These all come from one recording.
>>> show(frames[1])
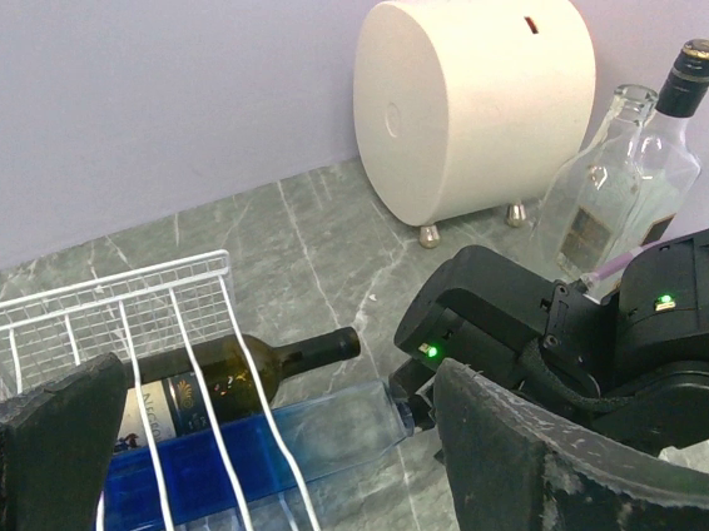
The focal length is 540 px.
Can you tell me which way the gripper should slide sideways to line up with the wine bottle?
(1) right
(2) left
(2) left
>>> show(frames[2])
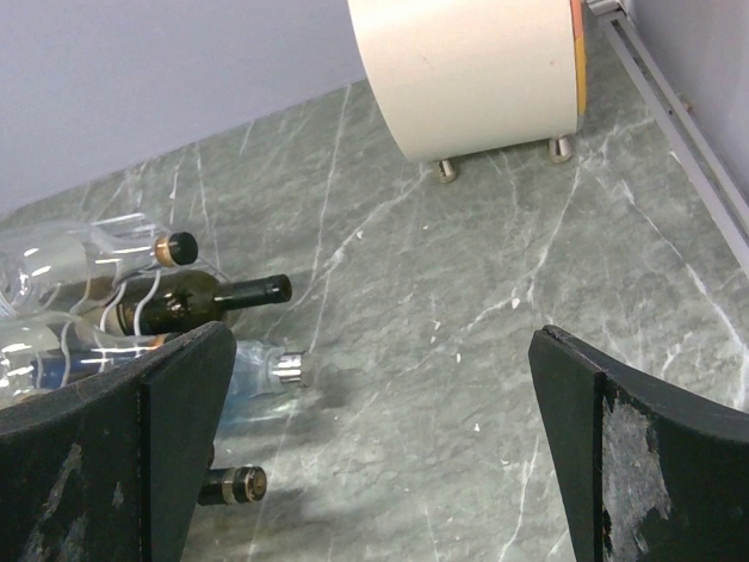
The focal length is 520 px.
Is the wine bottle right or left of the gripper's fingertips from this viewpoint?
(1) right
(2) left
(2) left
